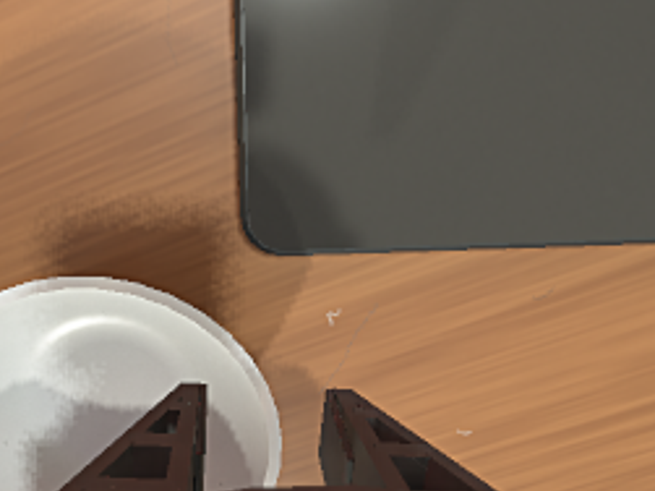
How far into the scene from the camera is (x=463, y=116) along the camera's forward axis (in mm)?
133

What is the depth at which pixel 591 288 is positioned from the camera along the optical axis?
16.2cm

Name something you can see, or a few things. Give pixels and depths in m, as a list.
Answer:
- bowl (74, 395): 0.140 m
- phone (564, 69): 0.134 m

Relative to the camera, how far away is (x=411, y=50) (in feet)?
0.413

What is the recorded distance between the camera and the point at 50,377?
5.39 inches

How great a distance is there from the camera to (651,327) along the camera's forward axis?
6.63 inches

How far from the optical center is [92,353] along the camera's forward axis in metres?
0.137

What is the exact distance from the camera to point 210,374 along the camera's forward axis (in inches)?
5.59

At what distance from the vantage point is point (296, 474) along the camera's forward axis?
0.165 metres
